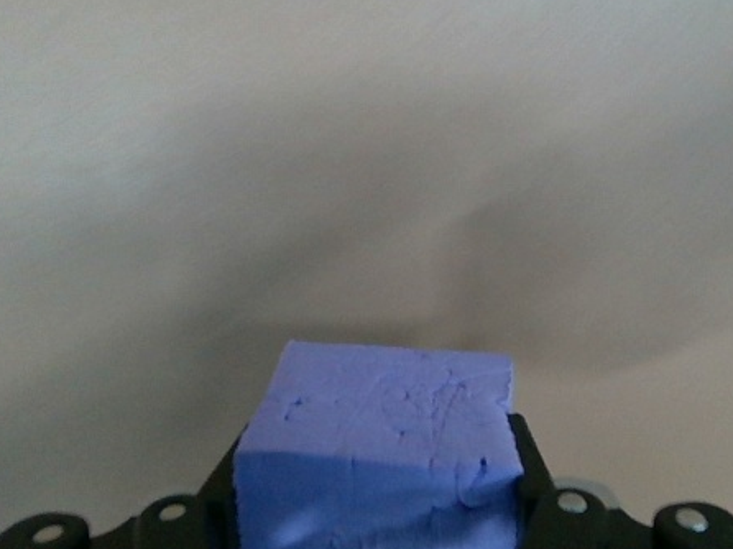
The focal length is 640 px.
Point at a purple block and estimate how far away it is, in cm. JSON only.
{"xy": [380, 464], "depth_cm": 12.0}
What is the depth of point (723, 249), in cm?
23.8
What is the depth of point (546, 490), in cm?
12.0
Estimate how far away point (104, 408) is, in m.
0.26
